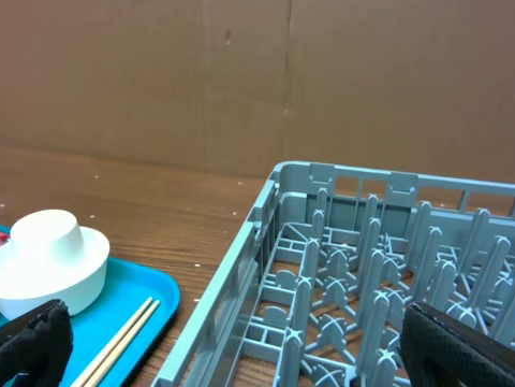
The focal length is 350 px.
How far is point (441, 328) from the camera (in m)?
0.078
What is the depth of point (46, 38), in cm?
67.3
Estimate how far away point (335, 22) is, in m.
0.506
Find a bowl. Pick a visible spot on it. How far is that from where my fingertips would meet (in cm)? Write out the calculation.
Where the fingertips would meet: pixel (234, 320), depth ≈ 9.5 cm
Bowl: pixel (48, 264), depth ≈ 32.0 cm
Ahead = object depth - fingertip depth = 32.0 - 9.5 = 22.5 cm
Right of the fingertips ≈ -17.2 cm
Down from the fingertips ≈ 3.2 cm
Distance = √(ahead² + right² + down²) = √(22.5² + (-17.2)² + 3.2²) = 28.5 cm
